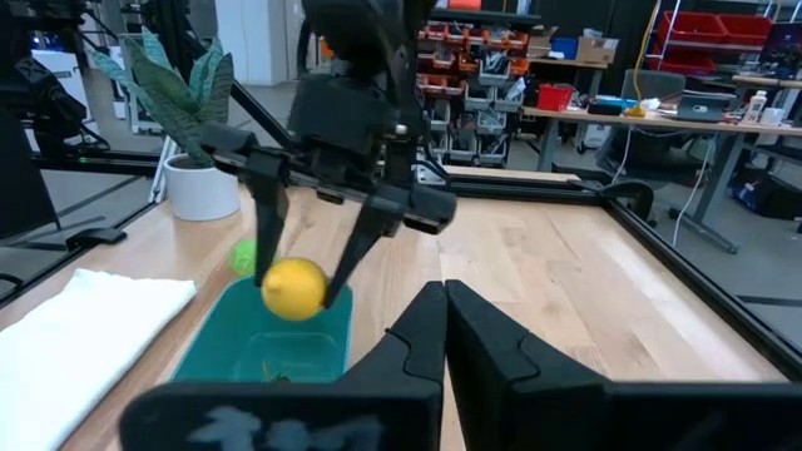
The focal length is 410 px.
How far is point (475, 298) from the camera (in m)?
0.09
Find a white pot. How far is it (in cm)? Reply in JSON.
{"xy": [202, 188], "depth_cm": 56.0}
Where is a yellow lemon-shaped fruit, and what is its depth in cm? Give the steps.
Location: (296, 281)
Opposite edges: (261, 289), (326, 289)
Span in pixels = 326 - 261 = 65 px
True span ≈ 4.3 cm
Depth = focal length * true span / span in pixels = 410 * 4.3 / 65 = 27.1 cm
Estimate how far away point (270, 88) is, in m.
5.05
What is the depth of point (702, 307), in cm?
45.7
